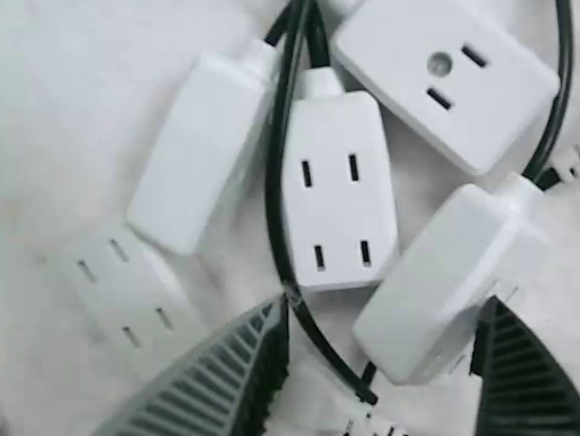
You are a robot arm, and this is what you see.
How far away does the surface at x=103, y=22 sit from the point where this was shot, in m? 0.143
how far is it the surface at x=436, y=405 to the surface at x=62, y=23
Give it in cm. 14.8
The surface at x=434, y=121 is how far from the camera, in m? 0.123
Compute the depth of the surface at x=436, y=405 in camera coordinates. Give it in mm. 148
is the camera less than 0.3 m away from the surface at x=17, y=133 yes
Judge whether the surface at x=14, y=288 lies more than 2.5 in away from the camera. yes
